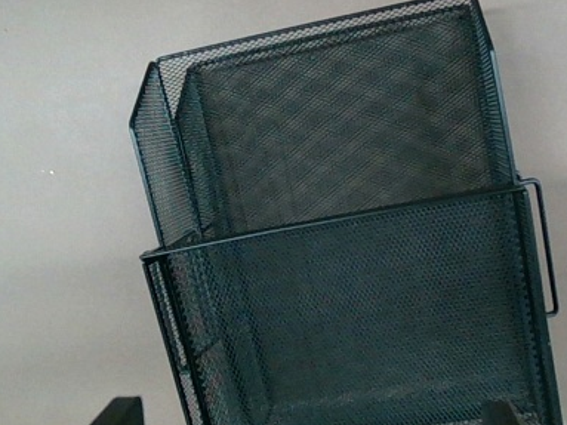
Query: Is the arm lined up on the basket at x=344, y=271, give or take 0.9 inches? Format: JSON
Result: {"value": false}
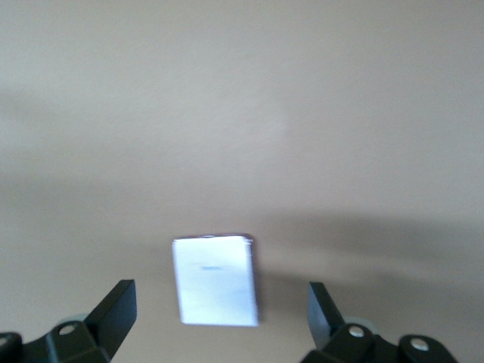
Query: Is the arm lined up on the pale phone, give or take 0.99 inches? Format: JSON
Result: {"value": false}
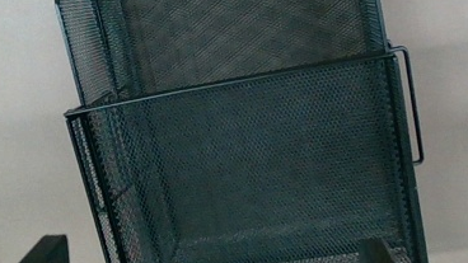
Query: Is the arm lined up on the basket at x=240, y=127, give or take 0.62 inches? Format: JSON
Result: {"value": false}
